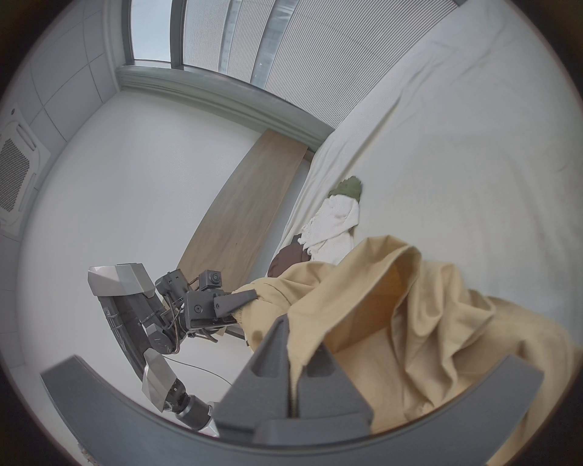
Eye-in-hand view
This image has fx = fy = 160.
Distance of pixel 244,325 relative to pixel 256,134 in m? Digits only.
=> 1.485
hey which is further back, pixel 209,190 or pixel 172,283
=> pixel 209,190
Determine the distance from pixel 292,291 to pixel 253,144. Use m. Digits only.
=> 1.346
